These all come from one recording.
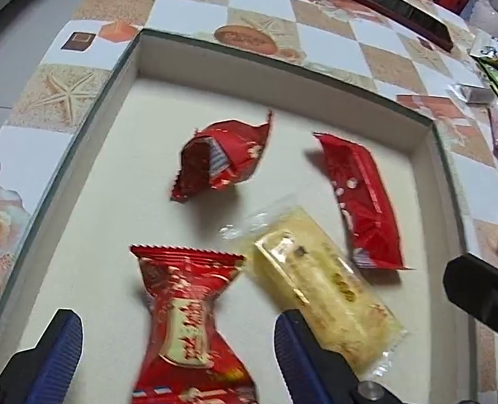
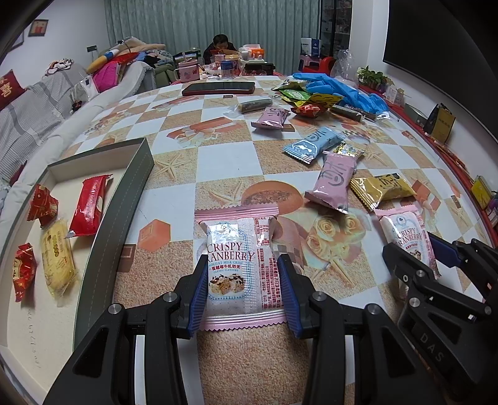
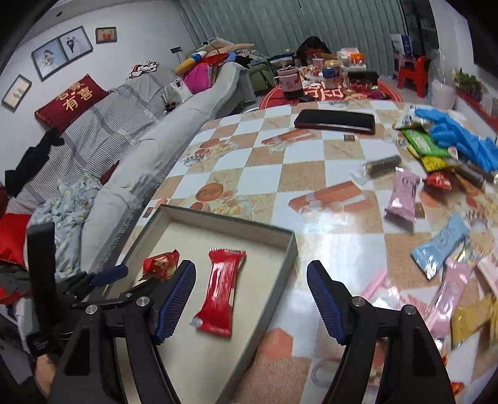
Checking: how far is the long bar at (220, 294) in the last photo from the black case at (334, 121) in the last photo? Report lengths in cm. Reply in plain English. Around 35.1 cm.
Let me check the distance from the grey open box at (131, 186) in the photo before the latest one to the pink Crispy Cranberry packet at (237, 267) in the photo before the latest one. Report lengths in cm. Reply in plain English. Looks like 12.0 cm.
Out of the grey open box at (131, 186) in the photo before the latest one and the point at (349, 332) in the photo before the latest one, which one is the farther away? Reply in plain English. The grey open box at (131, 186) in the photo before the latest one is farther.
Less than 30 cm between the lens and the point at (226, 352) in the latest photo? yep
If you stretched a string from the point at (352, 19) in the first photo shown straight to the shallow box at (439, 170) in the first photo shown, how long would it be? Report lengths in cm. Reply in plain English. About 23.5 cm, straight-line.
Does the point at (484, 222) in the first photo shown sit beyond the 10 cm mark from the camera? yep
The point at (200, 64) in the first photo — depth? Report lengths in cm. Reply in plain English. The camera is 22.7 cm from the point at (200, 64) in the first photo.
